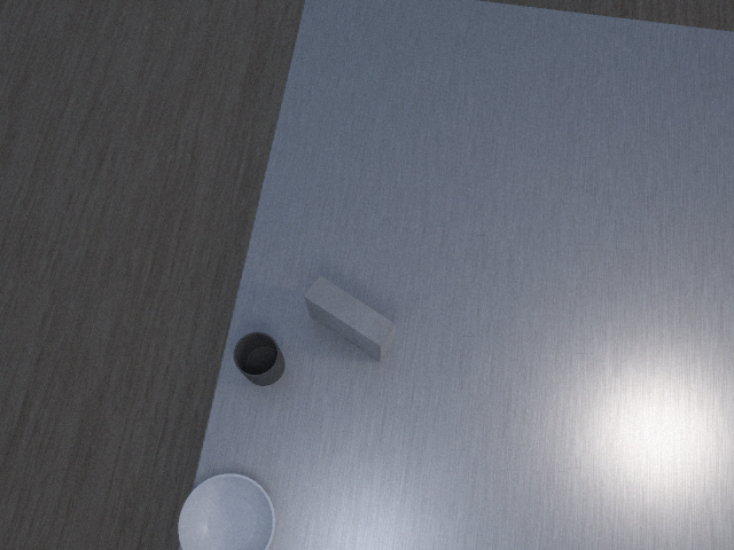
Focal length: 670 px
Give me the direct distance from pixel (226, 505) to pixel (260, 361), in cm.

18.9 cm.

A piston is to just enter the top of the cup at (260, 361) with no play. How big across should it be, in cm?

5.3 cm.

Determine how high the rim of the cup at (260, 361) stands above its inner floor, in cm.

6.8 cm.

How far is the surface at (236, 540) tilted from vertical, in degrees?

89 degrees.

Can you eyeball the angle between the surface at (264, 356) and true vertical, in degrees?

90 degrees.

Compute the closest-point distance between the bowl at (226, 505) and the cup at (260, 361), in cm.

11.7 cm.

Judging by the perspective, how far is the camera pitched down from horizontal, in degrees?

70 degrees.

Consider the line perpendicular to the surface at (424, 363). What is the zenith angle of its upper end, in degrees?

0 degrees.

